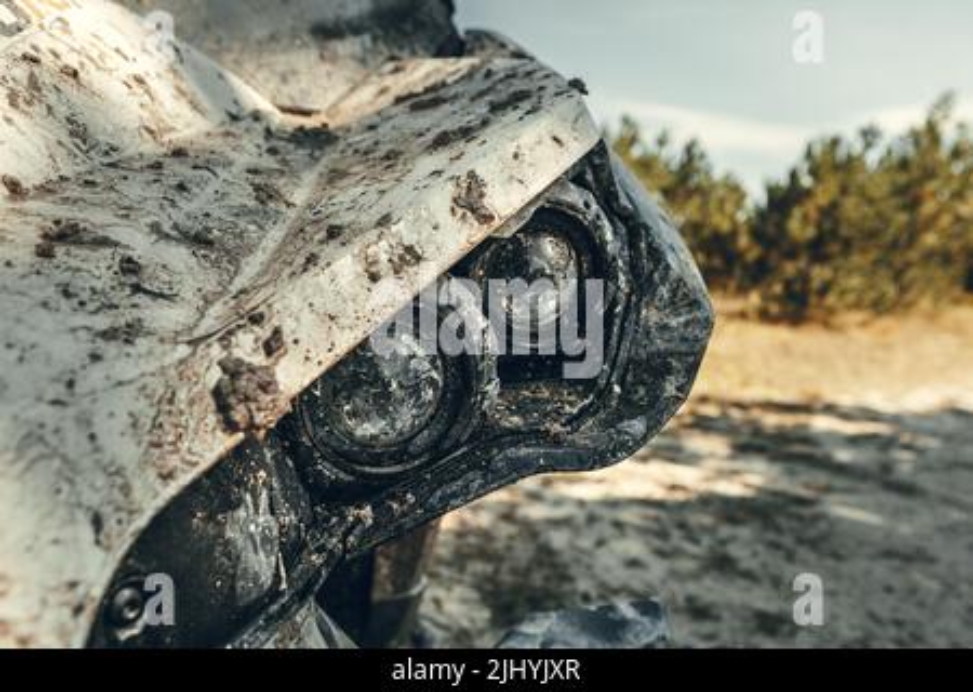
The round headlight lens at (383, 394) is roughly 7 cm across.
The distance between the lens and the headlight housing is 66 cm.
